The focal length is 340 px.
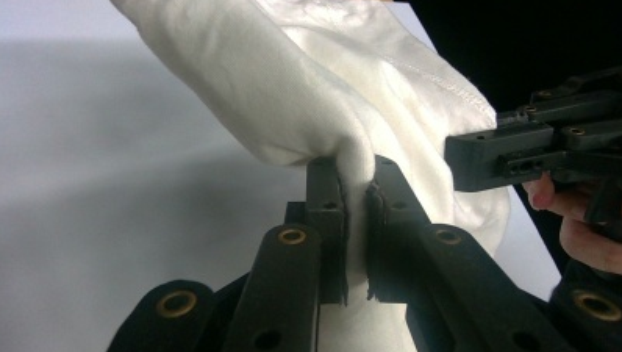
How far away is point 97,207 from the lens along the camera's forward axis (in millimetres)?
210

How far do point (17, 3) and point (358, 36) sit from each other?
0.229 meters

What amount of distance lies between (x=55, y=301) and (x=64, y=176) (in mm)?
72

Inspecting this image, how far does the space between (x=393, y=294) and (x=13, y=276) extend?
201mm

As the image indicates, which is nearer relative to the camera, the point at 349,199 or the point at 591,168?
the point at 349,199

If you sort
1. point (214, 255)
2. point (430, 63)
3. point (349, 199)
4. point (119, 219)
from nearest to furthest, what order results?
point (349, 199)
point (430, 63)
point (119, 219)
point (214, 255)

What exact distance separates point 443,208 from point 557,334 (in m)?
0.078

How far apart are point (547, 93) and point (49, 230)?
0.277m

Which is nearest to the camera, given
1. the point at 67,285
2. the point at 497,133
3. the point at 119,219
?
the point at 497,133

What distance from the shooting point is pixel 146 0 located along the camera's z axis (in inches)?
3.60

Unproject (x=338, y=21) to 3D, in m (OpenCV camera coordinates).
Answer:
(0.014, -0.080, 0.174)

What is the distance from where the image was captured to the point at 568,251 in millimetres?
189

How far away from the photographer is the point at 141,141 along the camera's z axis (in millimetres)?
239

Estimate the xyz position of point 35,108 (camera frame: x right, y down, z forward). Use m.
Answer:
(-0.170, -0.041, 0.210)

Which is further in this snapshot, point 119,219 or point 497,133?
point 119,219

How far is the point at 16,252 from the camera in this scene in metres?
0.182

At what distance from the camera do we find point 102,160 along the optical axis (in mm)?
220

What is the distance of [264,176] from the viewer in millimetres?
284

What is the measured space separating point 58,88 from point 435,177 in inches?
9.41

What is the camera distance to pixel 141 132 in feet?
0.791

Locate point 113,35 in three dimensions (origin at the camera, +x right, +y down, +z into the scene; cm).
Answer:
(-14.8, -10.6, 25.5)

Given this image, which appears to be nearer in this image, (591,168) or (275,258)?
(275,258)

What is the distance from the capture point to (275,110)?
101mm
